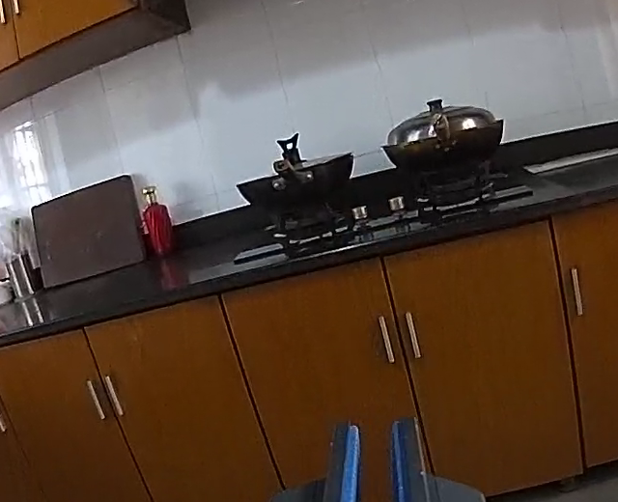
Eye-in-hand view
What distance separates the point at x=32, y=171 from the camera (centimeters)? approx. 194.9 cm
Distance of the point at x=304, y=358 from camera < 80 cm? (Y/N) N
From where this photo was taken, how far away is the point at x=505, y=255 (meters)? approx. 1.211 m
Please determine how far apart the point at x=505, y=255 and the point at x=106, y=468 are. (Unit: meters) approx. 1.143 m
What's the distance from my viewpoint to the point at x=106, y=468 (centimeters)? approx. 145.5 cm
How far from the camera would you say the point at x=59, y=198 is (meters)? approx. 1.885 m
